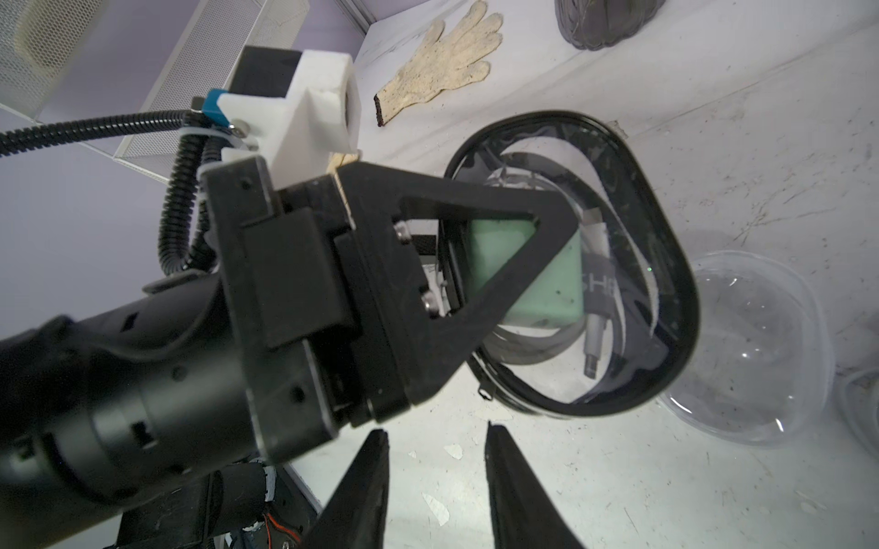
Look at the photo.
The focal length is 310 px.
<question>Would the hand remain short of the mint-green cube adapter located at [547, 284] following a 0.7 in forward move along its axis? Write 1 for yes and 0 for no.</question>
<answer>1</answer>
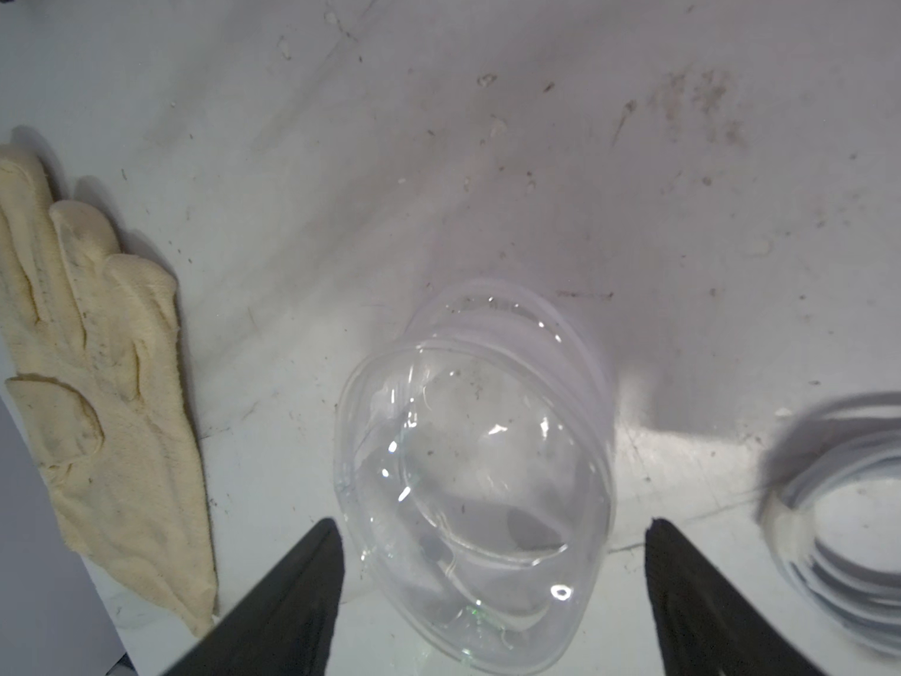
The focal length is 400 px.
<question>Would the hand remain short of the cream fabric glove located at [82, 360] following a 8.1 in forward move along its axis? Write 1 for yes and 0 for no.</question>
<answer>0</answer>
